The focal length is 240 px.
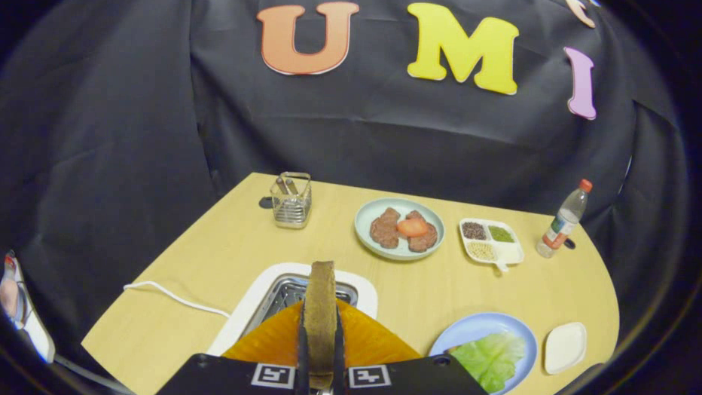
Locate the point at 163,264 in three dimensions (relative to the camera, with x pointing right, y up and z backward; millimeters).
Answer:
(-360, -152, -349)

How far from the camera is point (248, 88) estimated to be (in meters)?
0.646

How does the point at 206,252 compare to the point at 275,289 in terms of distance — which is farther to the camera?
the point at 206,252

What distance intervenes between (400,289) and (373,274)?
0.058 metres

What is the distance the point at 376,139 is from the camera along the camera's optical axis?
71.3cm

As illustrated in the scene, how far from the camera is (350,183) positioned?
0.799m

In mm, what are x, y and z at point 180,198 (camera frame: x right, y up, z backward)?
(-591, -5, -694)

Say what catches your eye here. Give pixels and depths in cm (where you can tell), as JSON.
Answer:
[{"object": "small white square dish", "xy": [566, 347]}, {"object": "tomato slice", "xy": [412, 227], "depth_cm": 50.9}, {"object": "tabletop", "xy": [203, 258], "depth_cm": 38.8}, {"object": "white toaster", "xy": [253, 301], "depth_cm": 18.5}]

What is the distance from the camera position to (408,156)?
0.731 m

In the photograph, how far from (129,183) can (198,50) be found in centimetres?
55.4

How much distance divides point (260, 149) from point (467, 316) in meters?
0.786

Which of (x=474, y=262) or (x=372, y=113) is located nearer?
(x=474, y=262)

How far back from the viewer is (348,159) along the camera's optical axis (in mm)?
756

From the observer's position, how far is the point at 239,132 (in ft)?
2.422

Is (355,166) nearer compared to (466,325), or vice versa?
(466,325)

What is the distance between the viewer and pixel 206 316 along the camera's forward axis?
0.282 metres

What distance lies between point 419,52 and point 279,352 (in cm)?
77.2

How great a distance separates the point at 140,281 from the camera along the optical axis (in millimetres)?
292
